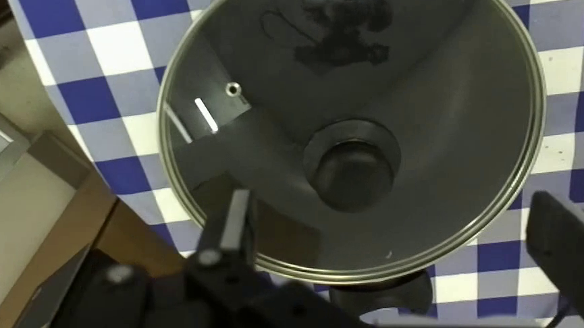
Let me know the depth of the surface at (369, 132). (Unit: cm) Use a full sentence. Looking through the camera, the surface at (369, 132) is about 28.6 cm away.
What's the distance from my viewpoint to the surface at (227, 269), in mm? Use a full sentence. Relative to the camera, the surface at (227, 269) sits at a depth of 113 mm.
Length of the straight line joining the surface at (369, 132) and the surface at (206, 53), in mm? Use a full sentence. The surface at (206, 53) lies at a distance from the surface at (369, 132) of about 122 mm.
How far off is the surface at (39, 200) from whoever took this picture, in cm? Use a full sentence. In camera coordinates, the surface at (39, 200) has a depth of 118.6 cm.
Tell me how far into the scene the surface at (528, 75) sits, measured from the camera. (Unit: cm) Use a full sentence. The surface at (528, 75) lies at roughly 30.3 cm from the camera.
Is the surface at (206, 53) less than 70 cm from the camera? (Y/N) Y
